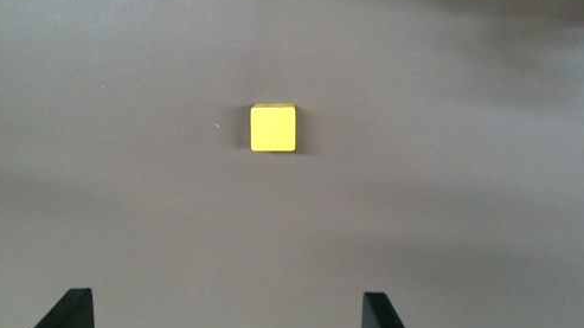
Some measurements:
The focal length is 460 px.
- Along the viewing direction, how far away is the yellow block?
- 51.2 cm
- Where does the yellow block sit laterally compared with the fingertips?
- right 2.7 cm
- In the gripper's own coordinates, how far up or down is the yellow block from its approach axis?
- up 3.7 cm
